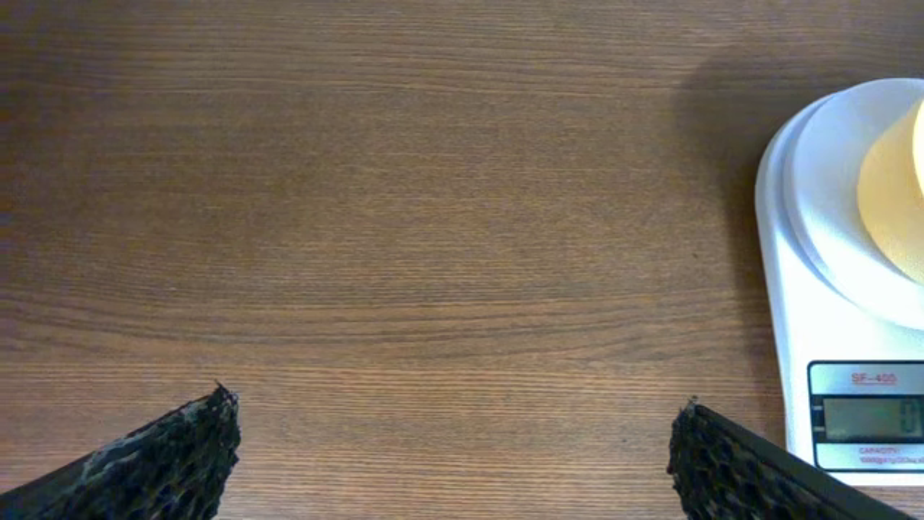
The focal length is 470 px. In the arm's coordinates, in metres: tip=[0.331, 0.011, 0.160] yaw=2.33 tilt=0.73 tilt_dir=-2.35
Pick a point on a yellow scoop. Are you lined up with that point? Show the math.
Yellow scoop: at (890, 187)
Where the gripper would land if lowered straight down: (468, 404)
Gap right in the image ≈ 0.198 m
Gap up in the image ≈ 0.101 m
Image right, in the arm's axes = (cos(yaw), sin(yaw)) = (cos(2.33), sin(2.33)) = (-0.688, 0.725)
Image up, in the arm's axes = (-sin(yaw), cos(yaw)) = (-0.725, -0.688)
Move = gap right * image right + gap up * image up = 0.198 * (-0.688, 0.725) + 0.101 * (-0.725, -0.688) = (-0.209, 0.074) m
New position = tip + move = (0.331, 0.011) + (-0.209, 0.074) = (0.122, 0.085) m
Length of the move = sqrt((-0.209)^2 + 0.074^2) = 0.222 m
Lined up (within 0.02 m)? 0.222 >= 0.02, so no
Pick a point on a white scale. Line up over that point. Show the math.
White scale: at (845, 301)
Where the gripper would land if lowered straight down: (468, 404)
Gap right in the image ≈ 0.201 m
Gap up in the image ≈ 0.055 m
Image right, in the arm's axes = (cos(yaw), sin(yaw)) = (cos(2.33), sin(2.33)) = (-0.688, 0.725)
Image up, in the arm's axes = (-sin(yaw), cos(yaw)) = (-0.725, -0.688)
Move = gap right * image right + gap up * image up = 0.201 * (-0.688, 0.725) + 0.055 * (-0.725, -0.688) = (-0.178, 0.108) m
New position = tip + move = (0.331, 0.011) + (-0.178, 0.108) = (0.153, 0.119) m
Length of the move = sqrt((-0.178)^2 + 0.108^2) = 0.208 m
Already lined up (within 0.02 m)? 0.208 >= 0.02, so no
